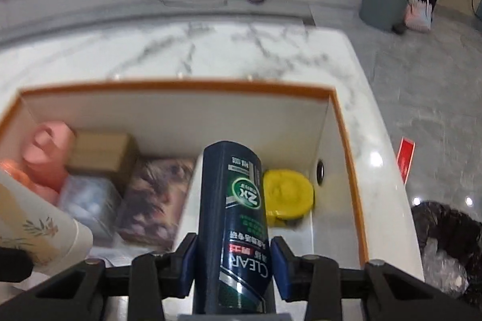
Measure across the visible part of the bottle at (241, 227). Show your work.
True size ≈ 3.3 cm
Opposite edges: (198, 227), (267, 227)
Apparent size = 267 − 198 = 69 px
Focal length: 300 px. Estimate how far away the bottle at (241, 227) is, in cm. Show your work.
Depth = focal length × true size ÷ apparent size = 300 × 3.3 ÷ 69 = 14.3 cm
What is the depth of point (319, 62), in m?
0.429
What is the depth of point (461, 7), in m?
1.468
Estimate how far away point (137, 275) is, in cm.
8.0
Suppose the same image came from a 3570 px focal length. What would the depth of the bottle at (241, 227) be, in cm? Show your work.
Depth = focal length × true size ÷ apparent size = 3570 × 3.3 ÷ 69 = 170.7 cm
